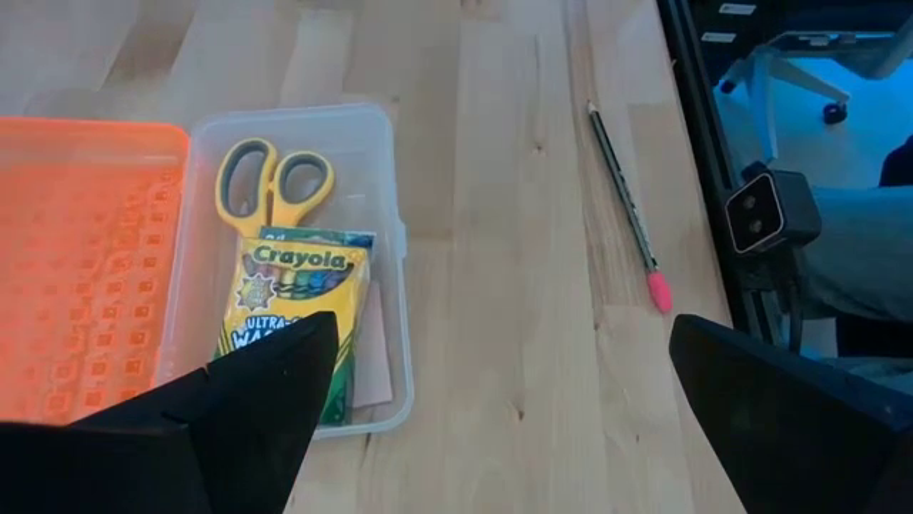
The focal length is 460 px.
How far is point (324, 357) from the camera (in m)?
0.104
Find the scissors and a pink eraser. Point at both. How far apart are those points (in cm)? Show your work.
Scissors: pixel (290, 209), depth ≈ 31.0 cm
Pink eraser: pixel (661, 293), depth ≈ 30.7 cm
Gap across the image ≈ 25.5 cm
Depth gap = 31.0 - 30.7 = 0.3 cm
Distance = sqrt(gap across the image^2 + depth gap^2) = sqrt(25.5^2 + 0.3^2) = 25.5 cm
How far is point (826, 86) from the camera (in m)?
1.396
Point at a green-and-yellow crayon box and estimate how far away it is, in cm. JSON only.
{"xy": [300, 279], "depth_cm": 25.6}
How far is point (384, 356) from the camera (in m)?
0.280
